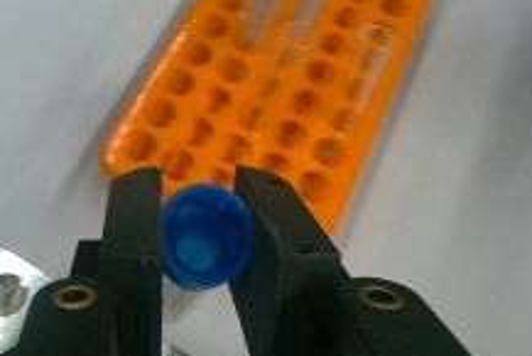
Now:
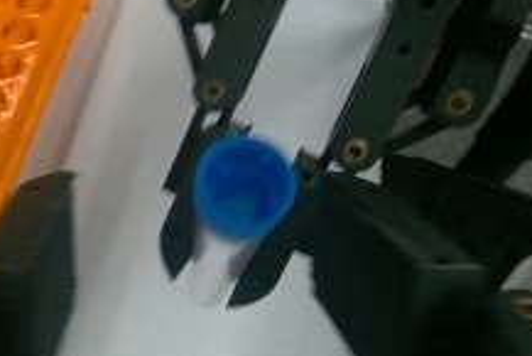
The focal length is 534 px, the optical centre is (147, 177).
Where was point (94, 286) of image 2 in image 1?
hidden
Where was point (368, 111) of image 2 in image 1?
moved
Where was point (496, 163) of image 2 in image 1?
out of view
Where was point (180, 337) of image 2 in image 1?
out of view
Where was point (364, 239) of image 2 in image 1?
on the gripper
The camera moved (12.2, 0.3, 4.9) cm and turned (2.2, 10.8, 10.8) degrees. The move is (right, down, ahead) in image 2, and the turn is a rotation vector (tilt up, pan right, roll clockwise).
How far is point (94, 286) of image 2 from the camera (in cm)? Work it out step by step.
Match in image 1: hidden, so can't triangulate
Depth: about 27.0 cm
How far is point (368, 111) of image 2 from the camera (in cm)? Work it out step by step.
Match in image 1: it moved, so can't triangulate
Depth: about 11.7 cm
